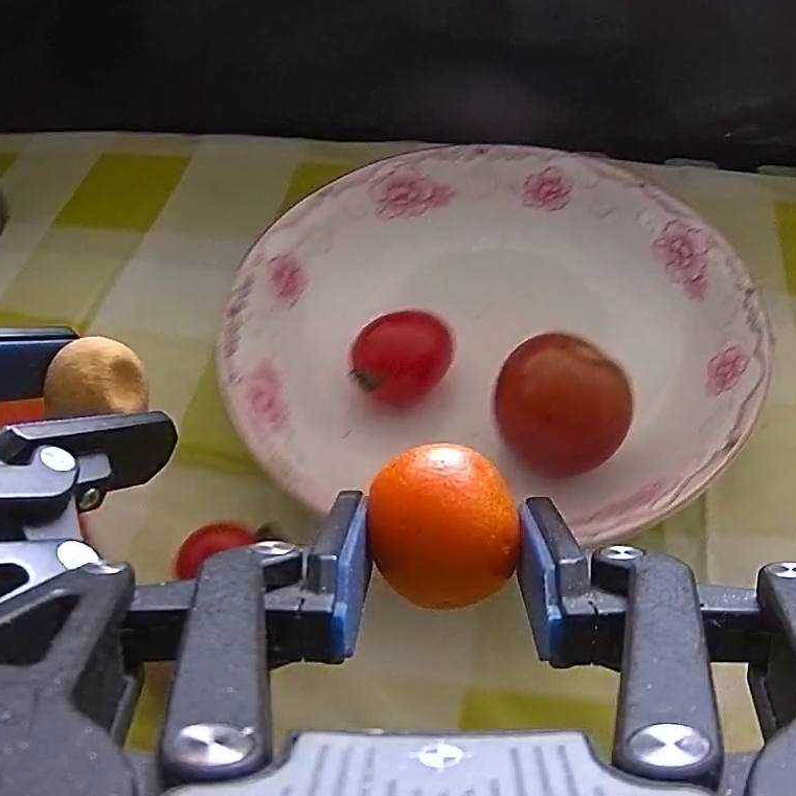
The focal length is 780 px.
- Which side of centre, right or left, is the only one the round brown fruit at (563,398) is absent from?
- Left
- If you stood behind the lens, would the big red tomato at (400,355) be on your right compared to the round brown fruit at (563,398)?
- No
